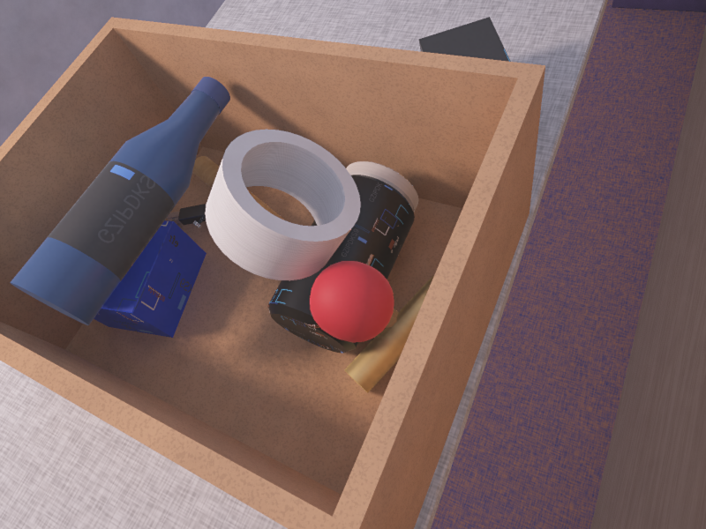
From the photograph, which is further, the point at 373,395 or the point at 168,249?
the point at 168,249

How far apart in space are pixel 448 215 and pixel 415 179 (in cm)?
4.8

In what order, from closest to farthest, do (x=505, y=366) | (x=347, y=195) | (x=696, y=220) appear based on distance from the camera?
(x=347, y=195), (x=696, y=220), (x=505, y=366)

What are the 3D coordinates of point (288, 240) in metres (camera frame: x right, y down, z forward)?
(-0.041, -0.015, 0.315)

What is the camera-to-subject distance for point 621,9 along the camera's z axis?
4.659 feet

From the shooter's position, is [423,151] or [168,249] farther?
[168,249]

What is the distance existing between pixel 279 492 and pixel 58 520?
31.9 cm

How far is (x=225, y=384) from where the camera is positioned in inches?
17.74

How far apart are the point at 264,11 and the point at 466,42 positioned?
363 millimetres

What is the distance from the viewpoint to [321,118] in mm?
446

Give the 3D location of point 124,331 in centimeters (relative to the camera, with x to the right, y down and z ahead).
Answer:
(-23.1, 6.8, 50.5)

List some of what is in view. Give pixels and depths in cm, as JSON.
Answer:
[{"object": "plug", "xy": [188, 214], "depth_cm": 54.3}, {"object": "bottle", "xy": [121, 211], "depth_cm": 37.4}]

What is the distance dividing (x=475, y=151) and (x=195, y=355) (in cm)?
31.3

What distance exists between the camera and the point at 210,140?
582mm

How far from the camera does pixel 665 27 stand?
1.350 metres

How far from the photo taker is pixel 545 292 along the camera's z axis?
3.581 feet

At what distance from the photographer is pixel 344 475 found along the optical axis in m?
0.389

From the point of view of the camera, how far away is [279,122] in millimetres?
482
